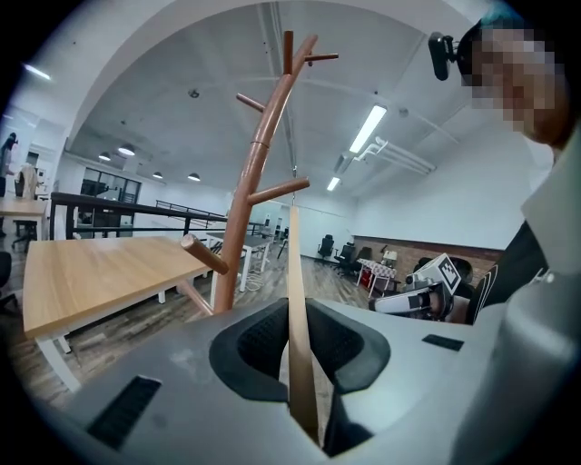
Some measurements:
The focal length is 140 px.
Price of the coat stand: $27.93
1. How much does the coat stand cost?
$27.93
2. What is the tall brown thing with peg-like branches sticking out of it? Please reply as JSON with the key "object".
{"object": "coat stand"}
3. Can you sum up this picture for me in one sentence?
A wide-angle view from a gripper shows it holding a long, thin piece of light wood beside a brown wooden coat stand in a bright office-like room, with a person whose face is blurred at the right.
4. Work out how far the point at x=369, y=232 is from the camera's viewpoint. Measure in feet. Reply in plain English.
13.3 feet from the camera.
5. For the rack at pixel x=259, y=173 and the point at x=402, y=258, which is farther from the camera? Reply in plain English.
The point at x=402, y=258 is further away.
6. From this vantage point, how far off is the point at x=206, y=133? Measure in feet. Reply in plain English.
Close to 10.0 feet.
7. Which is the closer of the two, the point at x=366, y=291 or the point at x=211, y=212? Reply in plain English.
Going with the point at x=366, y=291.
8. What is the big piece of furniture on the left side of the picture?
It is a table with a light wooden top and white legs.
